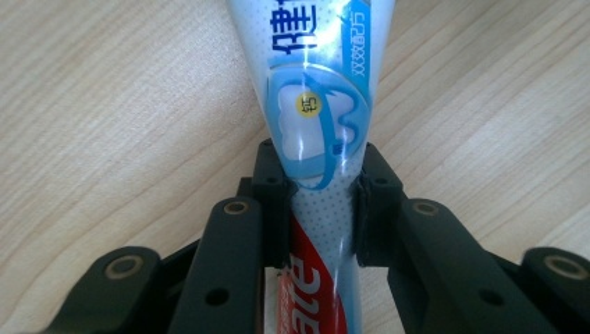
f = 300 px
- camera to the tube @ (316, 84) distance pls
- about 7.3 centimetres
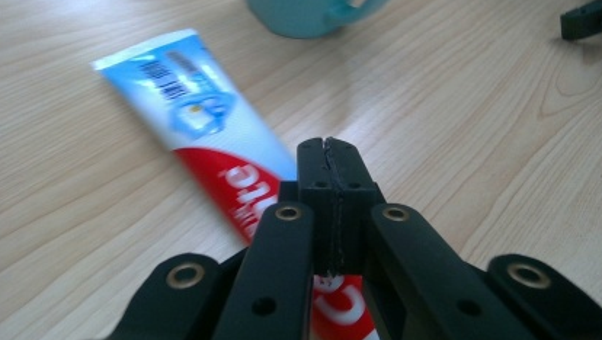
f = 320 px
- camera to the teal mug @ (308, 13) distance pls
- about 19.1 centimetres
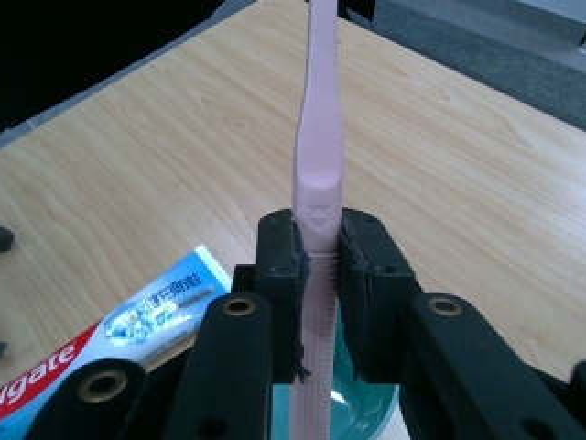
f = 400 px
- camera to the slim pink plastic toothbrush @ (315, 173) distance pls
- about 9.0 centimetres
